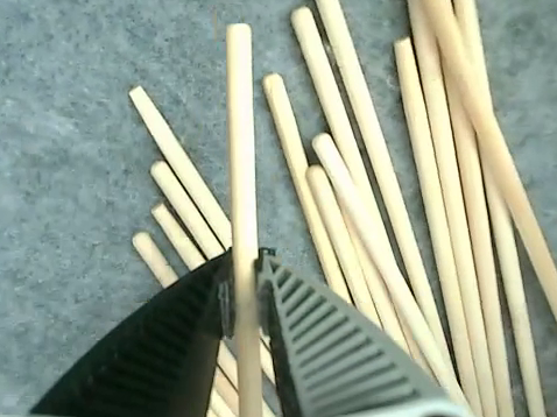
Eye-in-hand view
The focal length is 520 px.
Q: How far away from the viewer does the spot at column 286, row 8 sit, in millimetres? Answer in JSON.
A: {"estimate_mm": 136}
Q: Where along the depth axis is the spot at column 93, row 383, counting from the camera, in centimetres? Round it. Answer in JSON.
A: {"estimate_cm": 8}
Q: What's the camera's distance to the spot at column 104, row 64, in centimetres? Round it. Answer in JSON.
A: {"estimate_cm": 14}
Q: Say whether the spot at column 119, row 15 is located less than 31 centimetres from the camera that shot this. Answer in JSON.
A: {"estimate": true}
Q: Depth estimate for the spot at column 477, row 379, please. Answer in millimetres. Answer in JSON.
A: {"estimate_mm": 185}
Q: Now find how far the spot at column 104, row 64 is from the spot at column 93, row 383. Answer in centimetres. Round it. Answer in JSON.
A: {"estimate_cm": 9}
